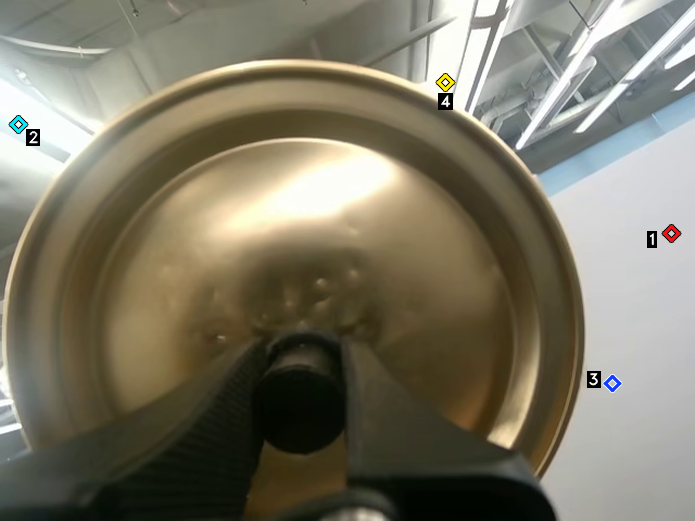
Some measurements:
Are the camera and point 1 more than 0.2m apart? yes
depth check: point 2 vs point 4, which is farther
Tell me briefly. Farther: point 4
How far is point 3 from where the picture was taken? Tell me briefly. Approximately 0.47m.
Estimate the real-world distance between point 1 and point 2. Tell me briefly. roughly 1.71m
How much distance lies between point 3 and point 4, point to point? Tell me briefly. About 2.33m.
